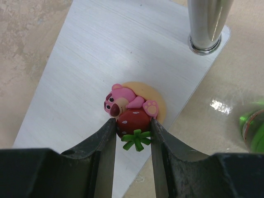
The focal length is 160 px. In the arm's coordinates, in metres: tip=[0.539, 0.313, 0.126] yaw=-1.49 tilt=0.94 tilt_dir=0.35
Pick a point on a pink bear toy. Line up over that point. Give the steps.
Pink bear toy: pixel (124, 101)
Where the gripper would land: (133, 120)
Error right in the image ≈ -0.009 m
Error up in the image ≈ 0.018 m
Image right, in the arm's axes = (cos(yaw), sin(yaw)) = (cos(-1.49), sin(-1.49)) = (0.081, -0.997)
Image up, in the arm's axes = (-sin(yaw), cos(yaw)) = (0.997, 0.081)
Move = error right × image right + error up × image up = -0.009 × (0.081, -0.997) + 0.018 × (0.997, 0.081) = (0.017, 0.010) m
Target = tip + move = (0.539, 0.313) + (0.017, 0.010) = (0.556, 0.323) m
Length of the move = √(0.017² + 0.010²) = 0.01972 m
Lined up already (within 0.02 m)? 0.01972 < 0.02, so yes
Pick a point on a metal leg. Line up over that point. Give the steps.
Metal leg: pixel (206, 21)
Where the gripper would land: (133, 120)
Error right in the image ≈ 0.061 m
Error up in the image ≈ 0.071 m
Image right, in the arm's axes = (cos(yaw), sin(yaw)) = (cos(-1.49), sin(-1.49)) = (0.081, -0.997)
Image up, in the arm's axes = (-sin(yaw), cos(yaw)) = (0.997, 0.081)
Move = error right × image right + error up × image up = 0.061 × (0.081, -0.997) + 0.071 × (0.997, 0.081) = (0.076, -0.055) m
Target = tip + move = (0.539, 0.313) + (0.076, -0.055) = (0.615, 0.258) m
Length of the move = √(0.076² + (-0.055)²) = 0.094 m
Lined up already (within 0.02 m)? 0.094 ≥ 0.02, so no
